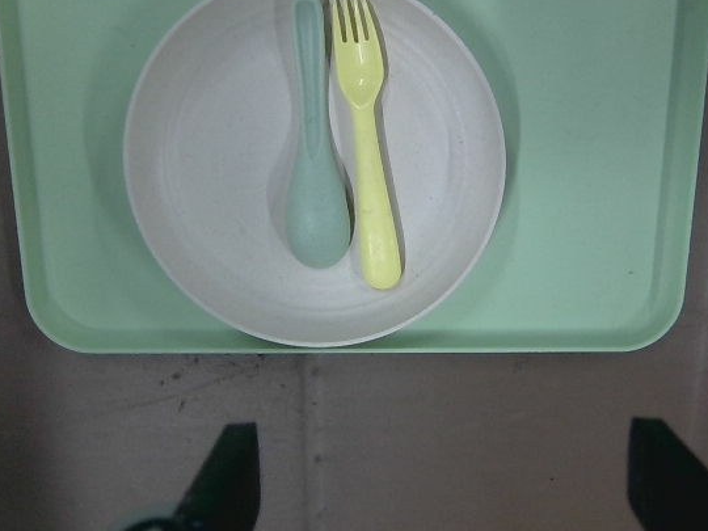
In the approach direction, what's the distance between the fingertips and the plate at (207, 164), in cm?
18.0 centimeters
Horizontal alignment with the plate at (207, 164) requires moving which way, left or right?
Left
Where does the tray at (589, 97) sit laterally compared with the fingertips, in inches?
Right by 3.7 inches
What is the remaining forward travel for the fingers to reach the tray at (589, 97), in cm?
19.1 centimeters
